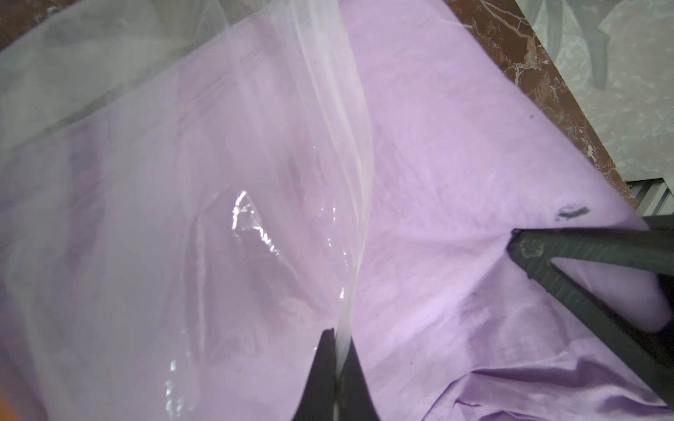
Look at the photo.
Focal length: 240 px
Looking through the camera, point [552, 79] is about 280 millimeters away.
The scene depth at point [306, 408] is 60 millimeters.
The range from the camera to point [350, 407] is 60 millimeters.
Between point [62, 38] and point [342, 349], the one that comes first in depth is point [342, 349].
Seen from the camera, point [59, 22] lies at a depth of 152 millimeters.
The camera sees point [609, 50] at a depth of 283 millimeters.
A straight line from point [342, 349] to point [59, 22] would be 252 millimeters long.
